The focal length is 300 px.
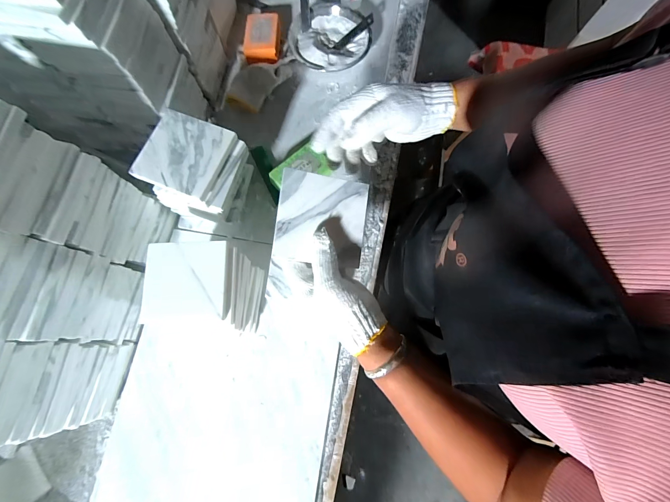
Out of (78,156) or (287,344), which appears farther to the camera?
(287,344)

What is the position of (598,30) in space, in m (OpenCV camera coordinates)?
(0.934, -0.781, 1.061)

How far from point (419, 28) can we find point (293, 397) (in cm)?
73.0

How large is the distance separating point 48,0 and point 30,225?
20.8 centimetres

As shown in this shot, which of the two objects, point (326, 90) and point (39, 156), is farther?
point (326, 90)

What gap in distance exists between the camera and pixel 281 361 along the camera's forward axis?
0.451 metres

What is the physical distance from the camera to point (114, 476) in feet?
1.370

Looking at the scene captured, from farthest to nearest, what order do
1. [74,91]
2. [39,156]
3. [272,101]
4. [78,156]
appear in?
[272,101] → [74,91] → [78,156] → [39,156]

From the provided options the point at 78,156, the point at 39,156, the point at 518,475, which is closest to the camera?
the point at 518,475

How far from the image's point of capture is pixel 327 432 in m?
0.436

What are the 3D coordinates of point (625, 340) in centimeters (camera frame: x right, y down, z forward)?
(13.5, 4.2, 13.9)

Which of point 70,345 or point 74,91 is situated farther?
point 74,91

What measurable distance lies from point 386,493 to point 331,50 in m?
1.385

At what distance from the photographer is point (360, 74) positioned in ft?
1.860

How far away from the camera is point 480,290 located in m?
0.207

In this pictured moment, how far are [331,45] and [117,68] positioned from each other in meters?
0.367

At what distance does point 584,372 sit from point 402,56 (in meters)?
0.628

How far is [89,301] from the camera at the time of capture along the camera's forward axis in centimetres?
36.4

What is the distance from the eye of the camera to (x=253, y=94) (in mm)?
533

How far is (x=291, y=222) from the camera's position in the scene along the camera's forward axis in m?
0.326

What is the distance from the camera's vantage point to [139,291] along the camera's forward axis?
455 millimetres

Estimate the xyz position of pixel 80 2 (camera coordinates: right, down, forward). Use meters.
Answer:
(-0.248, -0.242, 0.291)

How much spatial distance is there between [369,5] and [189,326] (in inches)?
27.44
